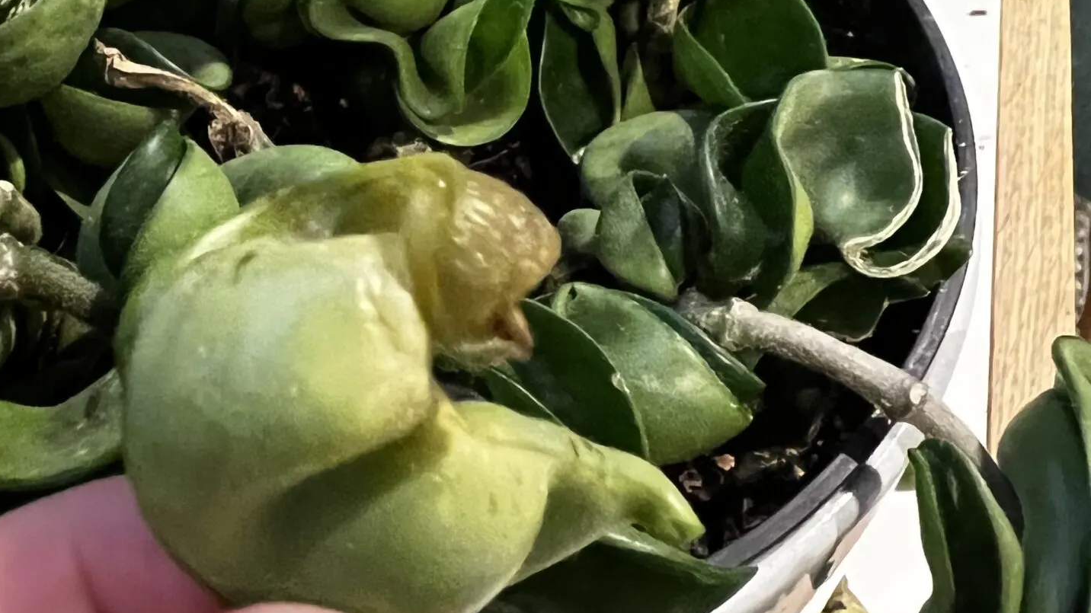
(1) what depth is the pot rim at (758, 547) at
Answer in centimetres. Digits only.
Solution: 26.4
(2) What's the camera's distance to the curled succulent leaf at (362, 406) in centimetres? Digits only.
Solution: 18.2
(3) Let me know the depth of the spot at (21, 566). Answer in centimetres. Digits only.
Solution: 25.2
